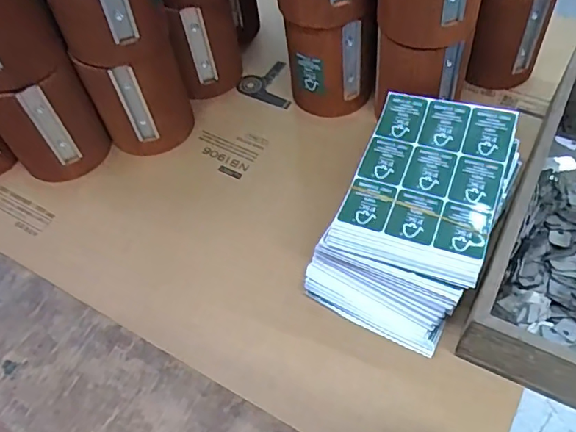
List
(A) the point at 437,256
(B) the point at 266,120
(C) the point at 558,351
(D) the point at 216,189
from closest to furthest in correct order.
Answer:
(C) the point at 558,351 < (A) the point at 437,256 < (D) the point at 216,189 < (B) the point at 266,120

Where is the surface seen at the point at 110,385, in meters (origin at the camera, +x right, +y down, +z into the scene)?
(-0.127, 0.122, 0.384)

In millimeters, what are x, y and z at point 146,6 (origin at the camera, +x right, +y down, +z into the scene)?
(-106, -158, 399)

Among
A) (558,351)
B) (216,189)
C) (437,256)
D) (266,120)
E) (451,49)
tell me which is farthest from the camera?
(266,120)

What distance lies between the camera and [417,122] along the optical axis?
0.408m

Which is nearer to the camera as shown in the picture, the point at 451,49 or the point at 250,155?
the point at 451,49

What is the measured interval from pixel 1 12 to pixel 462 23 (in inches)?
12.91

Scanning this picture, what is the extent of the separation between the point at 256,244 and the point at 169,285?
0.076 meters

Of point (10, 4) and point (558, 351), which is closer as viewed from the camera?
point (558, 351)

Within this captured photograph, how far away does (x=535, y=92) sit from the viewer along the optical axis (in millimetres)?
495

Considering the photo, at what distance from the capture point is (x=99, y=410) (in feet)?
1.229

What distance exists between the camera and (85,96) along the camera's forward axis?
0.456 metres

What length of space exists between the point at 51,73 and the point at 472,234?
1.123 feet

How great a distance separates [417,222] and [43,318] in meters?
0.302

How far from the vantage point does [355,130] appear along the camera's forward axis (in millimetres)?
493

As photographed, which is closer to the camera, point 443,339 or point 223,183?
point 443,339

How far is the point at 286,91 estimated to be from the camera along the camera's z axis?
0.536m

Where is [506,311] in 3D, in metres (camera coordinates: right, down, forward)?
(0.147, 0.065, 0.340)

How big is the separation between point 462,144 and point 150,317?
0.275 metres

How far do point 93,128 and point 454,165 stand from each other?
1.032ft

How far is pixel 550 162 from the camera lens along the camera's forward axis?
0.429m

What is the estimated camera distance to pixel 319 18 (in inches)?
16.38

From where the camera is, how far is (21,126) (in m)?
0.445
